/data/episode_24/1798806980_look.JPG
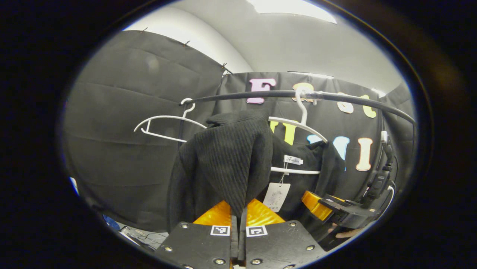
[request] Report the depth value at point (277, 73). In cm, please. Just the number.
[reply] 107.4
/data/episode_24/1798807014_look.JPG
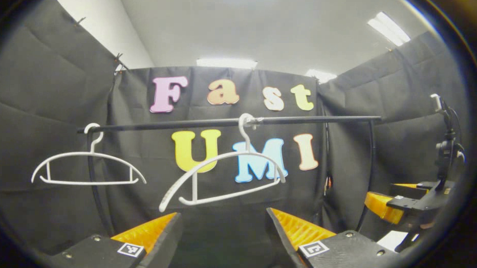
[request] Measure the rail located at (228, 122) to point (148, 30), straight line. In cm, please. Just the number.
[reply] 292.9
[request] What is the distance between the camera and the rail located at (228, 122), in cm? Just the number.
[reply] 40.0
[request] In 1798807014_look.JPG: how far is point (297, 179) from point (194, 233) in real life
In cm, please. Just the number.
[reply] 81.8
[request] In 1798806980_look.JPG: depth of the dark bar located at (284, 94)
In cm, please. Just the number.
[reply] 24.6
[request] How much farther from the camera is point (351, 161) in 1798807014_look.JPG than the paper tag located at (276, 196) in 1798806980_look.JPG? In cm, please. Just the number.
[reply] 73.4
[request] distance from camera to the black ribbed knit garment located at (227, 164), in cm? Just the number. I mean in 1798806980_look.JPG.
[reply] 11.7
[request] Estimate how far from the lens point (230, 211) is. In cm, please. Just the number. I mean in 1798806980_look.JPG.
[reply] 9.2
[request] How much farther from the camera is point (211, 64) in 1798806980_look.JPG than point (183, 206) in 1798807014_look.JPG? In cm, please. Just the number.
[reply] 26.1
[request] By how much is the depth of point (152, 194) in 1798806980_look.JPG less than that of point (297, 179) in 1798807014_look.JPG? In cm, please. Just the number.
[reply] 41.0
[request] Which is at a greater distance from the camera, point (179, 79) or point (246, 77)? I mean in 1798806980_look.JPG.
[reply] point (246, 77)
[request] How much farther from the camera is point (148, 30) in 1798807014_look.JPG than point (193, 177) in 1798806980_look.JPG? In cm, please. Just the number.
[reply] 177.4
